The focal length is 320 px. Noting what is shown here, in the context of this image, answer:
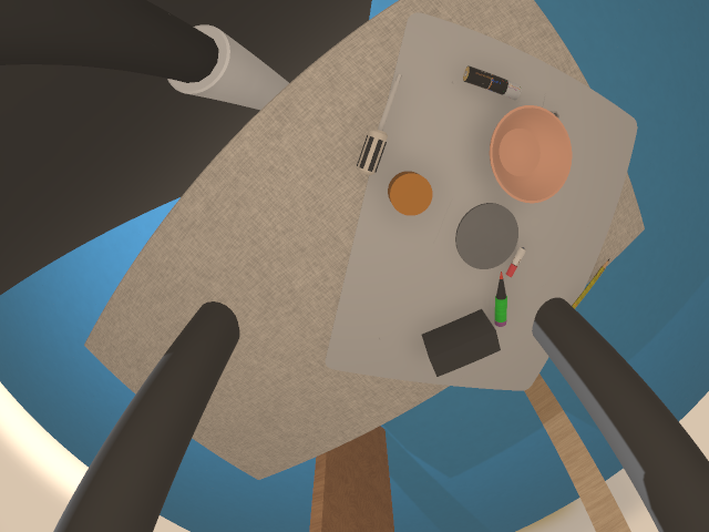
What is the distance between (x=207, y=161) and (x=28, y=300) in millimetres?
2016

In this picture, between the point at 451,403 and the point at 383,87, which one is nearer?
the point at 383,87

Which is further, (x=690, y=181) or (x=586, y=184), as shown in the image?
(x=690, y=181)

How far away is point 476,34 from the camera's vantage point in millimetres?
306

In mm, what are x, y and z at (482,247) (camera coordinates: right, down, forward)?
(170, -24, 408)

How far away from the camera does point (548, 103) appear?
33.5 centimetres

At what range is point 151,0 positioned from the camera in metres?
0.236

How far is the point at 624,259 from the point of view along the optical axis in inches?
55.81

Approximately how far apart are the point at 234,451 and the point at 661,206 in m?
2.318

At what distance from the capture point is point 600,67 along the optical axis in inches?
40.60

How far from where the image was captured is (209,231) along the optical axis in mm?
404

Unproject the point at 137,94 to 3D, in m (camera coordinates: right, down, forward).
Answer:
(-0.347, -0.274, 0.389)

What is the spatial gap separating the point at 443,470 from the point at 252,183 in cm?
251.1

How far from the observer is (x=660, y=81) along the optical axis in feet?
3.302

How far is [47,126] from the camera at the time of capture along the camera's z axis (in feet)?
0.828

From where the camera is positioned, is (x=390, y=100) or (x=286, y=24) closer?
(x=390, y=100)

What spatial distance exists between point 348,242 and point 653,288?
2.261 m

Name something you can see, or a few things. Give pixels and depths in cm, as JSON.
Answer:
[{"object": "block", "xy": [461, 343], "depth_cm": 40.8}, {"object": "bowl", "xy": [531, 154], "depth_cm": 35.9}, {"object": "screwdriver", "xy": [376, 140], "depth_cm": 34.0}, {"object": "cylinder", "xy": [410, 193], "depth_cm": 36.1}, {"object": "marker", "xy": [501, 304], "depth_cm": 42.7}, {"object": "coaster", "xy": [486, 236], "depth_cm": 40.2}]
